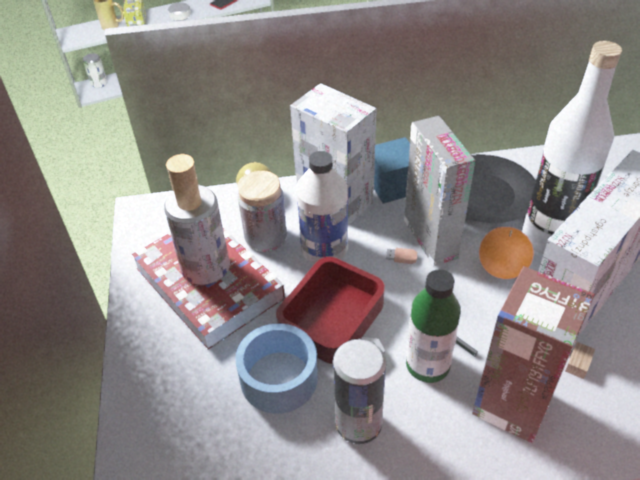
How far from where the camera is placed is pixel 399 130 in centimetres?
144.3

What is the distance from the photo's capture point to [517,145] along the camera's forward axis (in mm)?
1524

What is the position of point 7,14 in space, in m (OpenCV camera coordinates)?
(-1.462, -1.055, 3.190)

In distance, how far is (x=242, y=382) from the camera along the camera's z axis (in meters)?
0.78

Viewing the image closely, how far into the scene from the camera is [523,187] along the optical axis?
102.8 cm

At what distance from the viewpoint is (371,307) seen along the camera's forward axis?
851mm

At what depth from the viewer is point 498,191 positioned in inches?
40.70

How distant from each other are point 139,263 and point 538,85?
0.92 metres

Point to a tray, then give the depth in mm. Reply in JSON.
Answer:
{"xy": [333, 305], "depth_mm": 896}

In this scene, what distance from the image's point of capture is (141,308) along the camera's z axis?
90.7cm

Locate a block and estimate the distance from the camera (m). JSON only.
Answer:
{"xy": [580, 360], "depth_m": 0.809}

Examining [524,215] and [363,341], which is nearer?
[363,341]

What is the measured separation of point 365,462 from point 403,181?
42.9cm

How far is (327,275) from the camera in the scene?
0.93 meters

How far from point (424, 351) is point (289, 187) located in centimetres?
39.4

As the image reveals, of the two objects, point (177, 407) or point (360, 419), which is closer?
point (360, 419)

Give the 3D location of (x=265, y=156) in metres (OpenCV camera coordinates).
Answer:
(-0.115, -0.176, 1.440)

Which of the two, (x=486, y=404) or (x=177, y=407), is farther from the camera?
(x=177, y=407)

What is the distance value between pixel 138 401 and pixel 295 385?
0.20 meters
